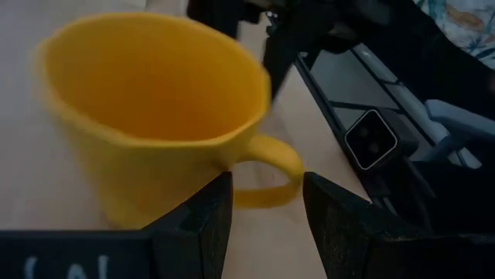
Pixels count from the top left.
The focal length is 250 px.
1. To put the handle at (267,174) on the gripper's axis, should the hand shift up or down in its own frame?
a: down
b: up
a
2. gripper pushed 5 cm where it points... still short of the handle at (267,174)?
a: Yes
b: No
a
